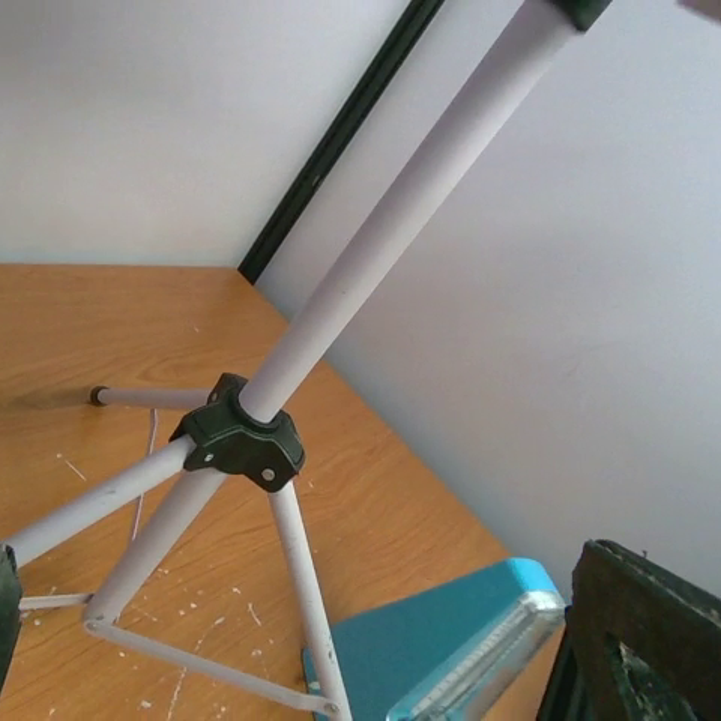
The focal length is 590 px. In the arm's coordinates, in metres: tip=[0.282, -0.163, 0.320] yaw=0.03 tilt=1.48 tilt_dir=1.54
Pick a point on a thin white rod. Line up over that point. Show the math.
Thin white rod: pixel (536, 30)
Going straight down, the gripper lands: below the image
Offset right in the image ≈ 0.027 m
Offset up in the image ≈ 0.146 m
Image right, in the arm's axes = (cos(yaw), sin(yaw)) = (cos(0.03), sin(0.03)) = (1.000, 0.030)
Image up, in the arm's axes = (-sin(yaw), cos(yaw)) = (-0.030, 1.000)
Move = offset right * image right + offset up * image up = 0.027 * (1.000, 0.030) + 0.146 * (-0.030, 1.000) = (0.023, 0.147) m
Goal = tip + move = (0.282, -0.163) + (0.023, 0.147) = (0.305, -0.016) m
Distance to move = sqrt(0.023^2 + 0.147^2) = 0.149 m
Lined up before moving (within 0.02 m)? 0.149 >= 0.02, so no
